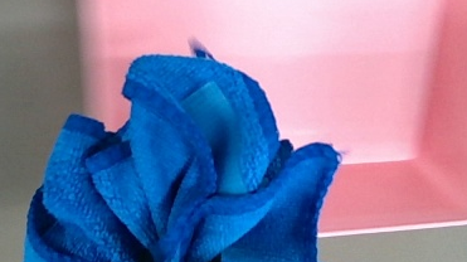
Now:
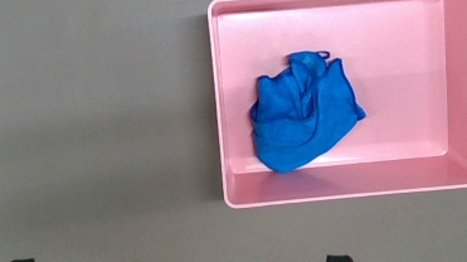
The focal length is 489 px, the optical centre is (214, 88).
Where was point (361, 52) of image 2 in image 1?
[322, 14]
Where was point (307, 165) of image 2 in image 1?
hidden
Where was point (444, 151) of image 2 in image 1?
[409, 158]
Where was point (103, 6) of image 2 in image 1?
out of view
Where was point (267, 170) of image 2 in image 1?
hidden
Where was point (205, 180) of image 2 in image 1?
hidden
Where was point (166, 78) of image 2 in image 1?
[17, 36]
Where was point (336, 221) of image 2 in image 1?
hidden
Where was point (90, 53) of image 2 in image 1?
out of view
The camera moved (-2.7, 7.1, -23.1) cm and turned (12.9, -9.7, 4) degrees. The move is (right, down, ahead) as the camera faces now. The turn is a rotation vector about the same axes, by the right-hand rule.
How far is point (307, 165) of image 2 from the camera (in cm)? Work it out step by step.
In image 1: hidden, so can't triangulate
Depth ≈ 66.4 cm
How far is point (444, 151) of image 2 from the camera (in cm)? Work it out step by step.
In image 1: (409, 158)
Lens distortion: small
Corrected for the turn = (409, 158) rotated by (-12.9, 9.7, -4) degrees = (539, 269)
Disparity in y = 269 - 151 = 118 px
Pixels from centre = 269 - 88 = 181 px
Depth = (focal length * move down - pixels from centre * move ahead) / disparity = (489 * 7.1 - 181 * (-23.1)) / 118 = (3471.9 - (-4181.1)) / 118 = 7653 / 118 = 64.9 cm
